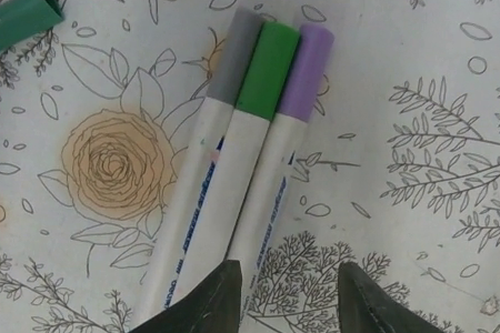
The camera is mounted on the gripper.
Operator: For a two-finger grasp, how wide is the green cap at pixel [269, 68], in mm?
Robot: I'd say 12mm.
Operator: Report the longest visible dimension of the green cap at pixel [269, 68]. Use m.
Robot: I'd say 0.030m.
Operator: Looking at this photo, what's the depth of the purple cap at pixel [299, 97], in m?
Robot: Close to 0.156m.
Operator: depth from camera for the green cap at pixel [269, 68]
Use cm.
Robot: The camera is 15.4cm from the green cap at pixel [269, 68].
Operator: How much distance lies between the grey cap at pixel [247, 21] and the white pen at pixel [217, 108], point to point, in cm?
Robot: Just about 3.0cm.
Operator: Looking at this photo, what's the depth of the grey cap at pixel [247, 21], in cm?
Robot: Maybe 15.7cm.
